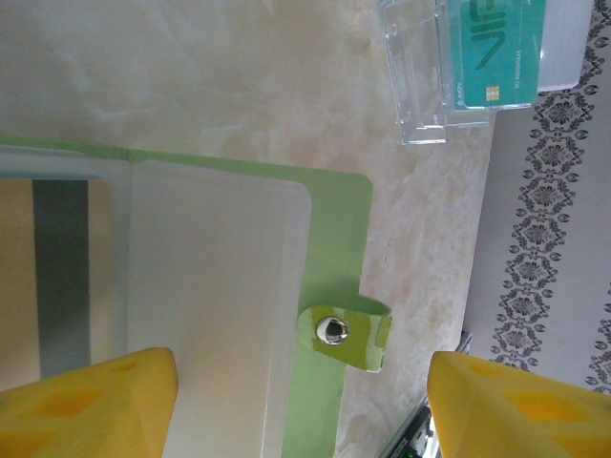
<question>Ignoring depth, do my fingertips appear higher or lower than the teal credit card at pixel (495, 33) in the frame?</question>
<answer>lower</answer>
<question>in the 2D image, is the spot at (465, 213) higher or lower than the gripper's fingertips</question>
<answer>higher</answer>
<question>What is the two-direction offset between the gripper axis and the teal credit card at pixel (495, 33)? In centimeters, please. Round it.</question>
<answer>right: 12 cm / up: 8 cm</answer>
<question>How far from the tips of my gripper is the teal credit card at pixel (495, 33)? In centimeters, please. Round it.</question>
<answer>25 cm</answer>
